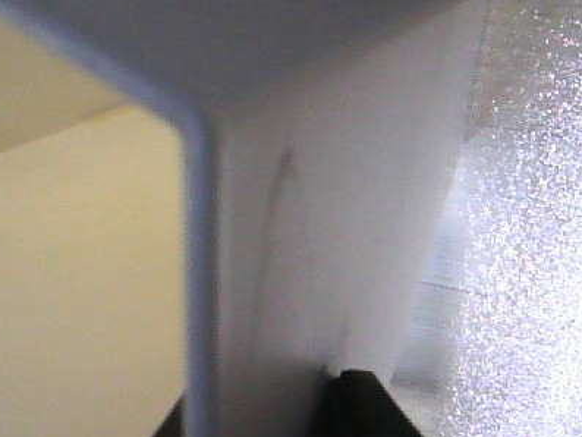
What depth would a depth sensor at the camera report for pixel (210,338) in inches? Maybe 2.6 inches.
distance camera pixel (280,194)
Use inches. I'd say 2.8 inches.
Report the depth value at pixel (299,164). Use inches. Pixel (299,164) sits about 3.0 inches away.
How long would a straight line from pixel (299,164) to pixel (241,263) be in inches? About 0.5 inches apart.
For my depth test, please say which of pixel (362,38) and pixel (169,37) is the farther object. Pixel (362,38), by depth.
How far is pixel (254,264) from me, looking through this camera in inches? 2.8 inches.
Compute the depth of pixel (241,263) in camera coordinates. Use inches. Pixel (241,263) sits about 2.6 inches away.
How far is it from pixel (210,338) over to pixel (169,37) in inches? Somewhere around 1.1 inches.
